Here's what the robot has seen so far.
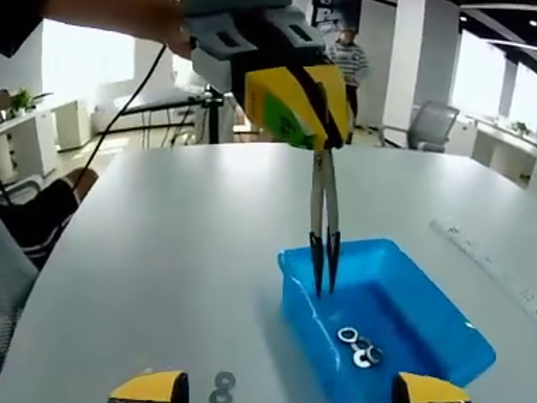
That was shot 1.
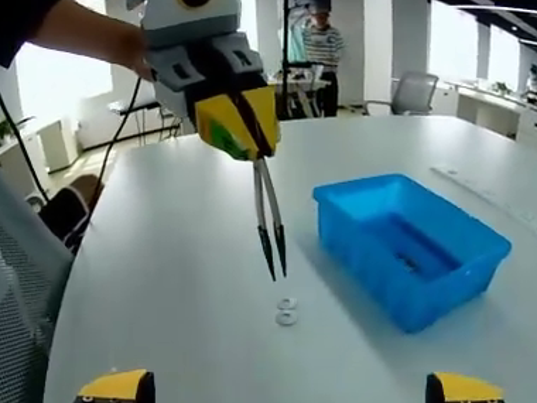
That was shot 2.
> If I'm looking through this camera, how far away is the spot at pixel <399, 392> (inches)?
5.8 inches
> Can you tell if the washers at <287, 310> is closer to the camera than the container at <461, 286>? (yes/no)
no
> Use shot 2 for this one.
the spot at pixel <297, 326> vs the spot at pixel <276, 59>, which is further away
the spot at pixel <276, 59>
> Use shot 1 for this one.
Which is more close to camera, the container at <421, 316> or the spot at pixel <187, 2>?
the spot at pixel <187, 2>
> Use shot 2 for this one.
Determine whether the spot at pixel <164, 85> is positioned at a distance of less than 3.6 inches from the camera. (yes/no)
no
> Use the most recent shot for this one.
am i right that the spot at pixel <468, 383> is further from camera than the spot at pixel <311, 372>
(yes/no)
no
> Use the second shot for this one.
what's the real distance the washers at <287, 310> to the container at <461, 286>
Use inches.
5.3 inches
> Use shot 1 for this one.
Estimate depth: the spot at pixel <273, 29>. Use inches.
6.6 inches
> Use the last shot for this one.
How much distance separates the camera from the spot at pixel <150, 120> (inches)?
157.5 inches
